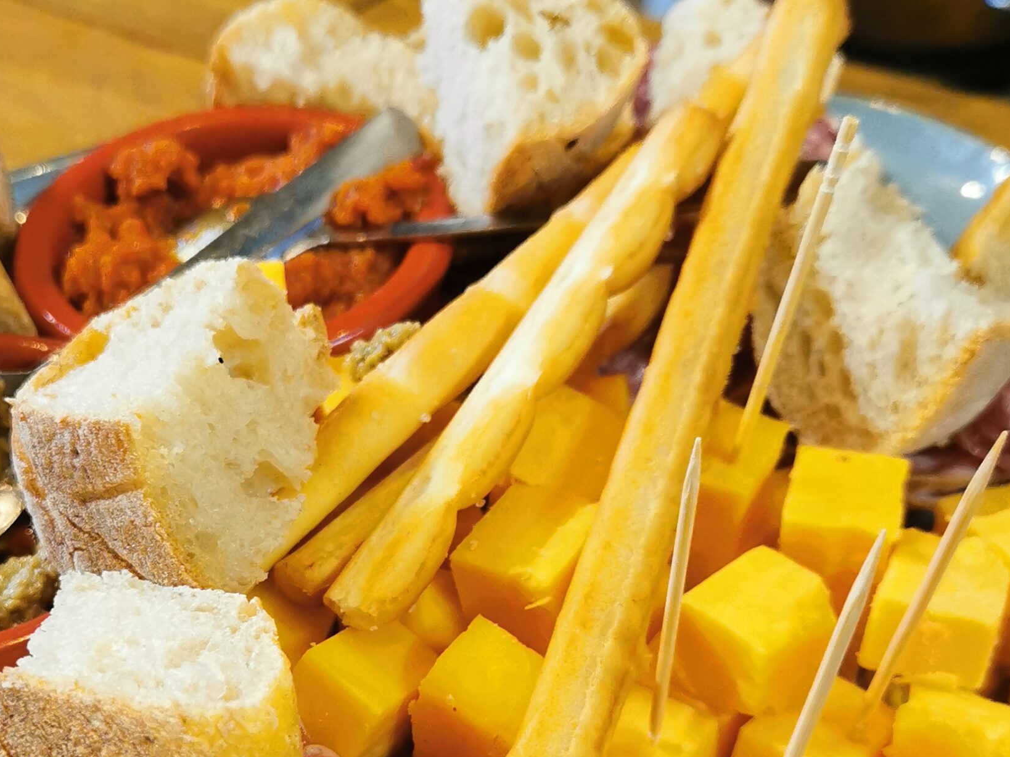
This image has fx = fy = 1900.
**depth of the breadstick at (629, 551)
[m] Reply in plain English.**
Close to 0.291 metres.

